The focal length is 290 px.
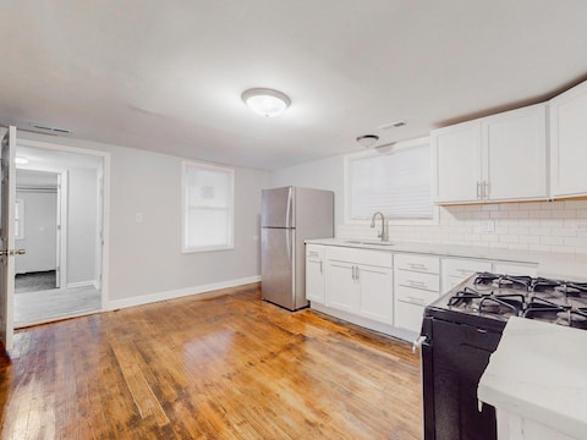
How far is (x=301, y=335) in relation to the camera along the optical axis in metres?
2.90

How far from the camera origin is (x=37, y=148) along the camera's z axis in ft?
12.2

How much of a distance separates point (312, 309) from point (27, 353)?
105 inches

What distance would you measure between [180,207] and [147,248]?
0.74m

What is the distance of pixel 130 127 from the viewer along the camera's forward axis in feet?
10.7

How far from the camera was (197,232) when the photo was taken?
4.84 meters

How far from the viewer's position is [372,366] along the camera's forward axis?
222cm

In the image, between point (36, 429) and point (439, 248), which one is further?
point (439, 248)

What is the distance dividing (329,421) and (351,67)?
2179 millimetres

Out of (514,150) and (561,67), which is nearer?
(561,67)

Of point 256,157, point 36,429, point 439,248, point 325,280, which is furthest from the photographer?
point 256,157

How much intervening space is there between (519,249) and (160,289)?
443 centimetres

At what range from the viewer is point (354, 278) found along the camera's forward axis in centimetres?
307

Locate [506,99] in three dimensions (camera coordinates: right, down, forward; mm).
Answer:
(1729, -976, 2125)

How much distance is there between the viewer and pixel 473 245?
2.73 metres

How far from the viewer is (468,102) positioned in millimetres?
2208

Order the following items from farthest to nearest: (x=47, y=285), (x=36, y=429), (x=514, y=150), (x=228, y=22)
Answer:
(x=47, y=285) → (x=514, y=150) → (x=36, y=429) → (x=228, y=22)

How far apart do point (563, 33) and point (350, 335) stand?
108 inches

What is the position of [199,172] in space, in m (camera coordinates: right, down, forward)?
(-1.44, -0.75, 4.84)

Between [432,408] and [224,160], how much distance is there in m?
4.40

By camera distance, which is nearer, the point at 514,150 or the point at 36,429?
the point at 36,429

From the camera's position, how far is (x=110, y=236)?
158 inches

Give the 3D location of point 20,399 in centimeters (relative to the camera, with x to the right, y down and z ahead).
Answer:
(-174, 116, 213)
